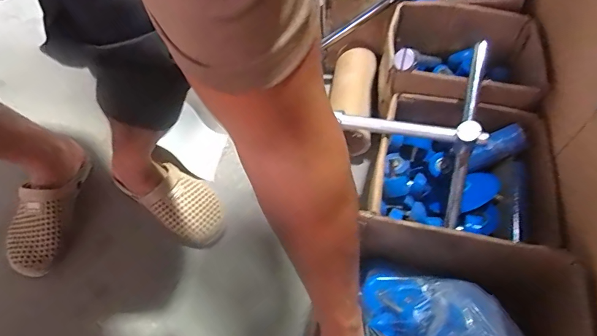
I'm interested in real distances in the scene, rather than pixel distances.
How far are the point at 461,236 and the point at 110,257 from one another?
62.6cm

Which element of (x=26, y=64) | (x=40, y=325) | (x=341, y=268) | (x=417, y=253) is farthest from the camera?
(x=26, y=64)

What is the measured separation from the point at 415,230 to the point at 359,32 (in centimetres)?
55.5

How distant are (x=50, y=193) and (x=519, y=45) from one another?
0.921m

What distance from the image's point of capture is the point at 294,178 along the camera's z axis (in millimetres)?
300

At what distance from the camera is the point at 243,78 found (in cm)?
21.3

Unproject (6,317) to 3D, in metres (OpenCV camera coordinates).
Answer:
(-0.492, 0.251, 0.687)

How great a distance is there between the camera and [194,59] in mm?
214

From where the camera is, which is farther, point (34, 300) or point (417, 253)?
point (34, 300)

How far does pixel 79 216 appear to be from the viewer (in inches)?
30.47

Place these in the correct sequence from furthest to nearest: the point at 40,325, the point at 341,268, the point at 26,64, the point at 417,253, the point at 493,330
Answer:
the point at 26,64
the point at 40,325
the point at 417,253
the point at 493,330
the point at 341,268

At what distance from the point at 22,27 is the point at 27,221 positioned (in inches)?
29.41

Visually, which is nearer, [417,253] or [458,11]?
[417,253]

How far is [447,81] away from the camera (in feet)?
2.336

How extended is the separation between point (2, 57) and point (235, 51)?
1279 millimetres

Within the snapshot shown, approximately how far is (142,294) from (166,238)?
11.4 centimetres

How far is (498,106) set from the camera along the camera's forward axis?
735mm

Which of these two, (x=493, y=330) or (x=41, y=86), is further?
(x=41, y=86)

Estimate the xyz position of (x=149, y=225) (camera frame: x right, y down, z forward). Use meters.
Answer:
(-0.300, 0.117, 0.822)

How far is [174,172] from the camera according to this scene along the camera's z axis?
0.767 metres

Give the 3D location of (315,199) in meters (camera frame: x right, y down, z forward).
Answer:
(0.013, 0.024, 0.306)

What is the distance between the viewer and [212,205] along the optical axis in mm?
744

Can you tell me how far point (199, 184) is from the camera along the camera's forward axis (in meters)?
0.790
